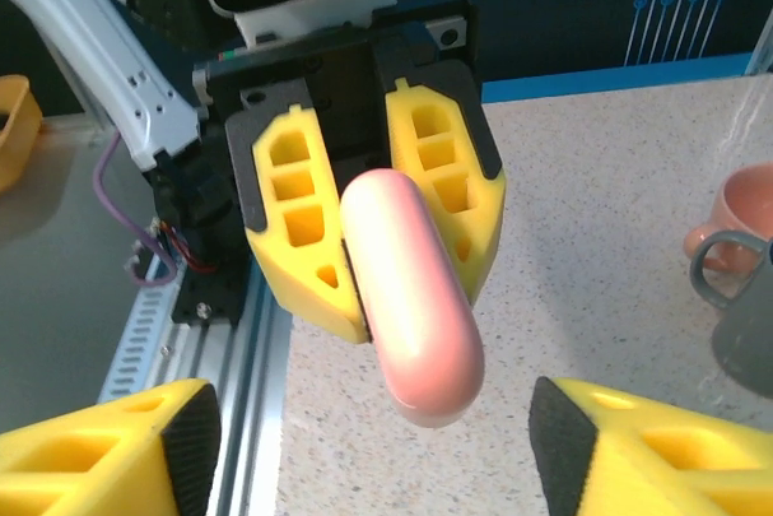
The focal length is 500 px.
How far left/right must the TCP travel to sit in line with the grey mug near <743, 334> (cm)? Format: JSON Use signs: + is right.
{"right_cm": 27.9}
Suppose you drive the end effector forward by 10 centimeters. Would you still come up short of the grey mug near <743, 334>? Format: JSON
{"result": true}
